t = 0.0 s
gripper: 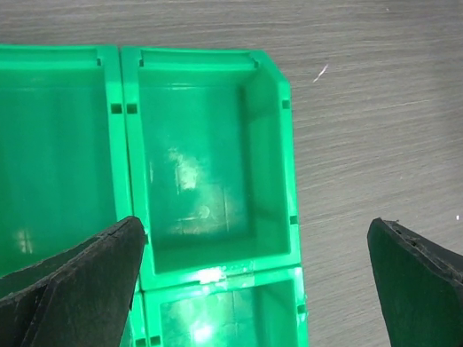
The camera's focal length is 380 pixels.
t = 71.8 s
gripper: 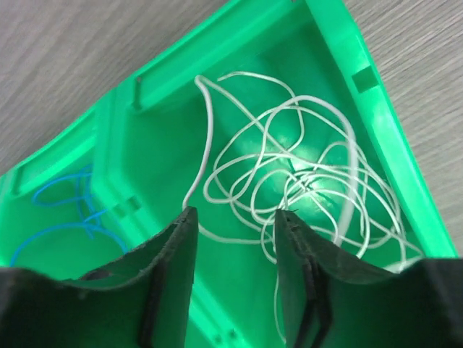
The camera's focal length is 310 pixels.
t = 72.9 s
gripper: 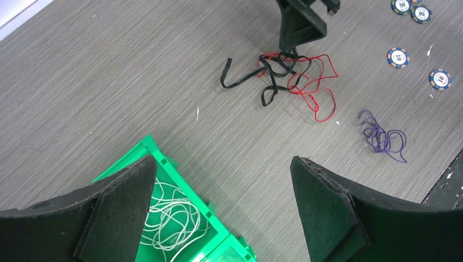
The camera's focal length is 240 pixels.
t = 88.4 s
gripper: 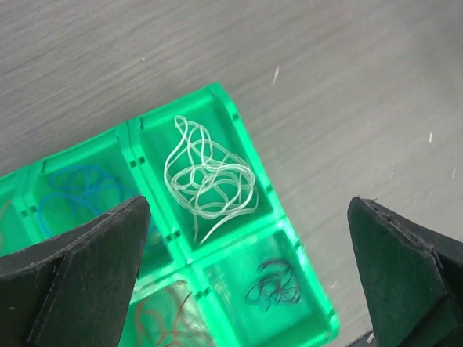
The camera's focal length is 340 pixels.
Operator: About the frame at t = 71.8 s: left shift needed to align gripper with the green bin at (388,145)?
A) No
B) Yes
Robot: A
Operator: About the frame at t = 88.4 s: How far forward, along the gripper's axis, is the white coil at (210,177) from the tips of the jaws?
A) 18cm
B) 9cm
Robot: A
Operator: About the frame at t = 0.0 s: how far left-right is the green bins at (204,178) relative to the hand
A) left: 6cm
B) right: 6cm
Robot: A
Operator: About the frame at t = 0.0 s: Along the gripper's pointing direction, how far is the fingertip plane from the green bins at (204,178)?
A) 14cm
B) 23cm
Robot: A
